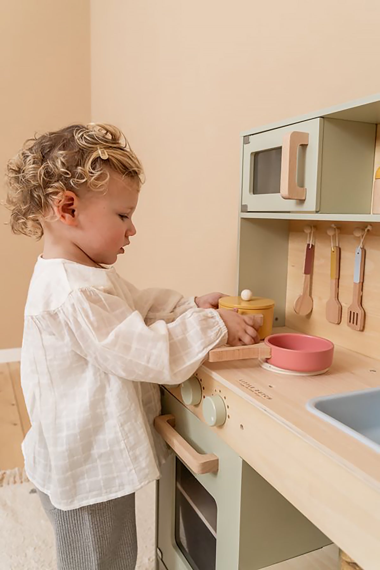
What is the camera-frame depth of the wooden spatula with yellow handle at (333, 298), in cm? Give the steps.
Edge pixels: (333, 246), (333, 324)
Actual size parallel to the image plane ~ 16.5 cm
Size in the image = 324 - 246 = 78 px
Focal length ~ 500 px
Depth = focal length * actual size / size in the image = 500 * 16.5 / 78 = 105.8 cm
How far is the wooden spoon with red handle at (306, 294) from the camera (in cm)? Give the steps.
Edge pixels: (307, 243), (305, 316)
Actual size parallel to the image plane ~ 16.6 cm
Size in the image = sqrt((307 - 305)**2 + (316 - 243)**2) = 73 px
Depth = focal length * actual size / size in the image = 500 * 16.6 / 73 = 113.7 cm
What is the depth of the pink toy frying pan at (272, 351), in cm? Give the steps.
Edge pixels: (211, 350), (331, 366)
Actual size parallel to the image plane ~ 20.5 cm
Size in the image = sqrt((331 - 211)**2 + (366 - 350)**2) = 121 px
Depth = focal length * actual size / size in the image = 500 * 20.5 / 121 = 84.7 cm
